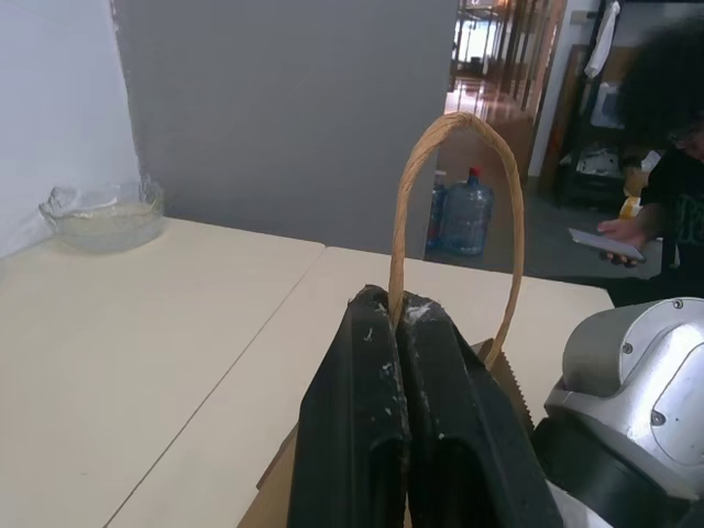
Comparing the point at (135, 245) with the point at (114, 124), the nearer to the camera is the point at (135, 245).
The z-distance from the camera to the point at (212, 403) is 0.389m.
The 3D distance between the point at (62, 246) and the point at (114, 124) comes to 0.257m.
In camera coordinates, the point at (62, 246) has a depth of 0.648m.
